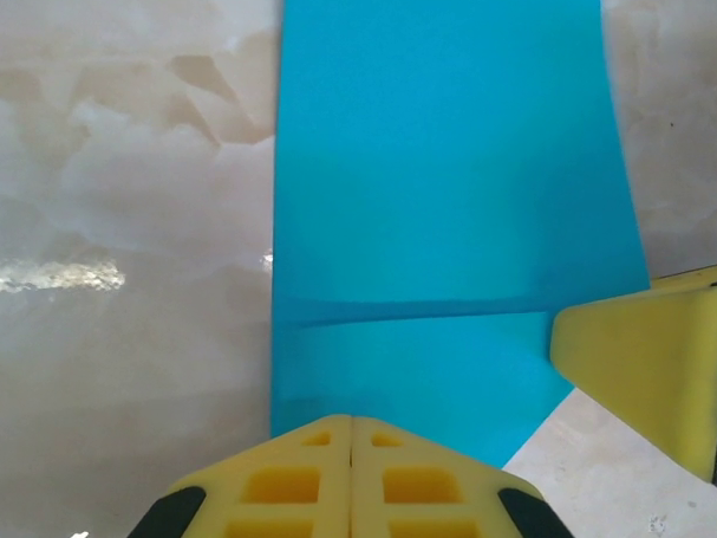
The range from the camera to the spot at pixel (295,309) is 11.1 centimeters.
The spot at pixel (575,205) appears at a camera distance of 13.6 centimeters.
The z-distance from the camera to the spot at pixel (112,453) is 9.9 centimeters.
